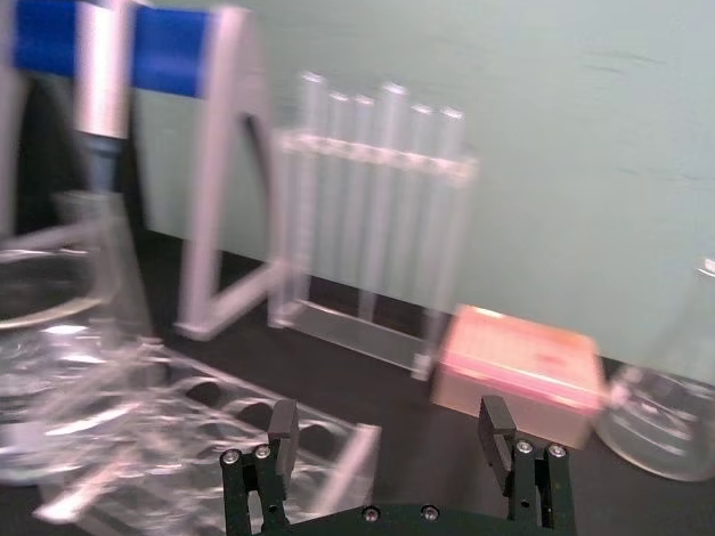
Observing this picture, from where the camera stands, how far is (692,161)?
0.61m

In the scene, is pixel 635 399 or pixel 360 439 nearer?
pixel 360 439

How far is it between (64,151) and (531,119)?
0.84 meters

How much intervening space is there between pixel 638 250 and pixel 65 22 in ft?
2.54

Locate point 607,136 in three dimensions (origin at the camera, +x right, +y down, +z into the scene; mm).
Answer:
(355, -187, 635)

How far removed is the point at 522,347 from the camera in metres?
0.35

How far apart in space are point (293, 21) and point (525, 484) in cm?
79.3

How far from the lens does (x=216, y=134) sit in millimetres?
363

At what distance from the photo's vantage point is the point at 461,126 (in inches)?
27.75

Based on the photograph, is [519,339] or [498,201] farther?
[498,201]

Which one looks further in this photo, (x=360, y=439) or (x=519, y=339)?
(x=519, y=339)

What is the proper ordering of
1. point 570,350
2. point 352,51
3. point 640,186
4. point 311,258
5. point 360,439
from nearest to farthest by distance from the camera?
point 360,439, point 570,350, point 640,186, point 352,51, point 311,258

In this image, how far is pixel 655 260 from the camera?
676 millimetres

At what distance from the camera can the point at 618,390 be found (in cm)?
33.8

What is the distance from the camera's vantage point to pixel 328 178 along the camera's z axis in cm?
82.3

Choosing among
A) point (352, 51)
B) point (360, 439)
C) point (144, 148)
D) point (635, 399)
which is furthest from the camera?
point (144, 148)

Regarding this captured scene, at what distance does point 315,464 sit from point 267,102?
311 millimetres

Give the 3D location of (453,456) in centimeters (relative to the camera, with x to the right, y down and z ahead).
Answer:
(6.9, 13.5, 32.1)

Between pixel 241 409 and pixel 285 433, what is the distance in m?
0.21

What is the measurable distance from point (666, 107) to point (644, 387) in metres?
0.46

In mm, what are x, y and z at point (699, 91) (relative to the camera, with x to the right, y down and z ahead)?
(441, -228, 577)

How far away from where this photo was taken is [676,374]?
11.99 inches

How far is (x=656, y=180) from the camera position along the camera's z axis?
0.63m
